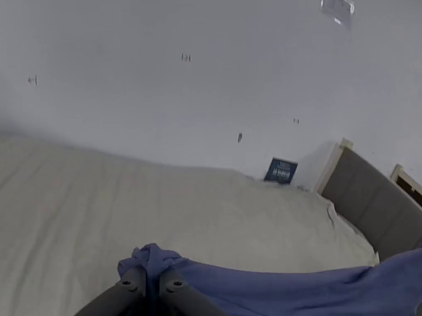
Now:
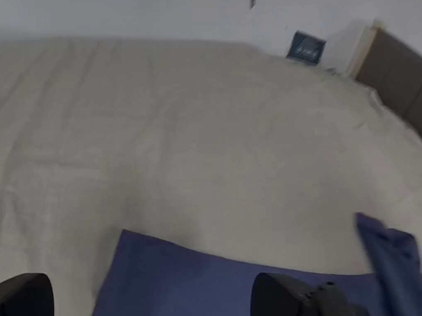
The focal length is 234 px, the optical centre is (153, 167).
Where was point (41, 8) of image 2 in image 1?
[81, 124]
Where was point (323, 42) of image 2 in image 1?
[295, 165]
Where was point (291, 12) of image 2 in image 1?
[270, 142]
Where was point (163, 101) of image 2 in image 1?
[165, 226]
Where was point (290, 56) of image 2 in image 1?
[267, 179]
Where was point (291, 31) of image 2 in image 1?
[269, 158]
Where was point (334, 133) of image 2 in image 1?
[280, 247]
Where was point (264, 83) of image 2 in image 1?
[236, 210]
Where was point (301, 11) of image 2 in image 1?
[278, 142]
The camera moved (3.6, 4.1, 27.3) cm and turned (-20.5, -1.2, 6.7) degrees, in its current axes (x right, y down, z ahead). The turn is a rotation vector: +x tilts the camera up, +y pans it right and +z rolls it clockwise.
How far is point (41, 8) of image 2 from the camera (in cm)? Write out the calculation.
In image 1: (81, 124)
Lens distortion: too large to triangulate
Depth ≈ 61.2 cm
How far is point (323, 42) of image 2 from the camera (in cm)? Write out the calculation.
In image 1: (295, 165)
Lens distortion: too large to triangulate
Depth ≈ 72.9 cm
